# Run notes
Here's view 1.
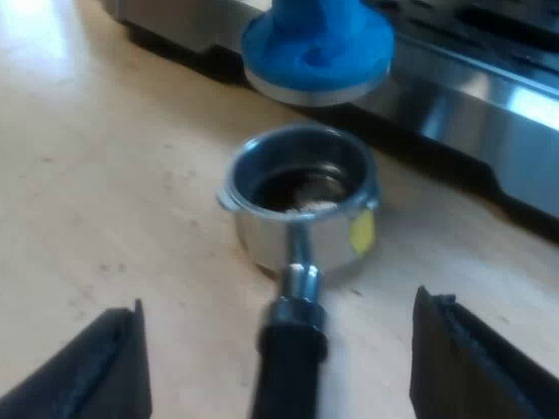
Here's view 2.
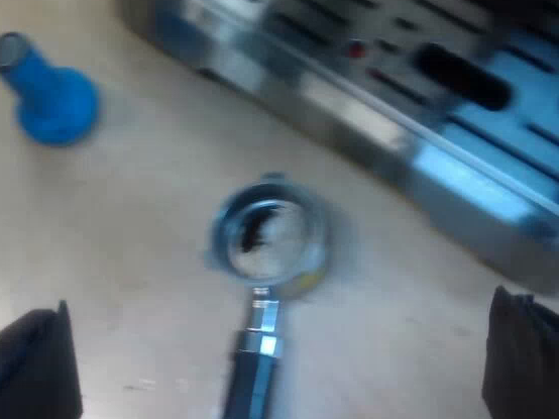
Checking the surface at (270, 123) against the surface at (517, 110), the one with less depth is the surface at (517, 110).
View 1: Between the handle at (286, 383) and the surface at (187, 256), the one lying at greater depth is the surface at (187, 256).
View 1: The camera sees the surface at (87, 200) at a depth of 11.0 inches.
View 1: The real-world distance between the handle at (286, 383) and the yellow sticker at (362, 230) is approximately 2.6 inches.
